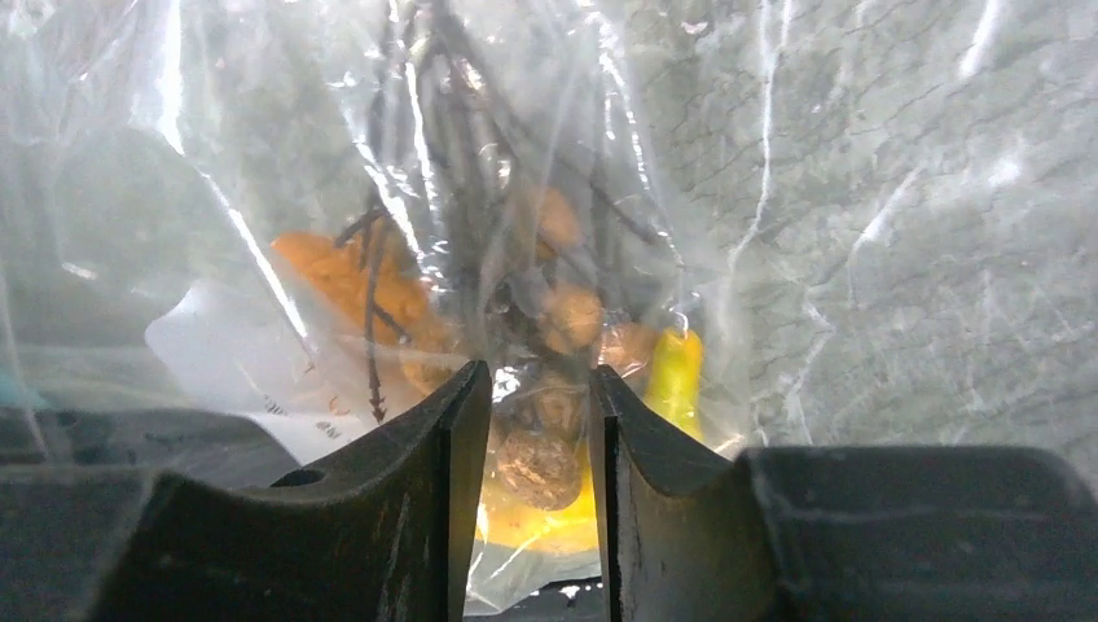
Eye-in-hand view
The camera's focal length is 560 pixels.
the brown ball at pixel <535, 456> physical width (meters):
0.025
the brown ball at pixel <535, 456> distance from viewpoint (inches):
6.6
